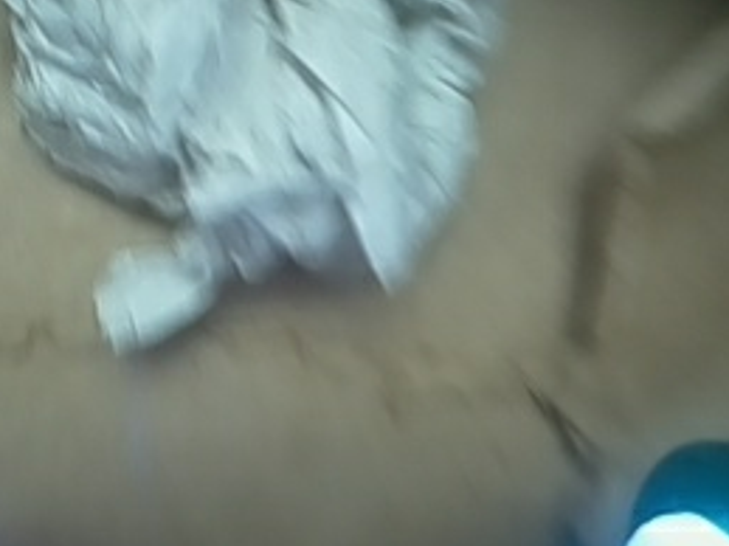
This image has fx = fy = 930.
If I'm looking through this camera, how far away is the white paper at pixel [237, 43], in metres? 0.095 metres, roughly.
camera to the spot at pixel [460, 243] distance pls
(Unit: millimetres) 135 millimetres, roughly.
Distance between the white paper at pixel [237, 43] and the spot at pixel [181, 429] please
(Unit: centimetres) Estimated: 5.5 centimetres.
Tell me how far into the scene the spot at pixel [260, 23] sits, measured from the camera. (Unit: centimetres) Roughly 9.7 centimetres from the viewpoint.
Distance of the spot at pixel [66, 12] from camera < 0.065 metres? No.
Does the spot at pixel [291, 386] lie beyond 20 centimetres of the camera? No.
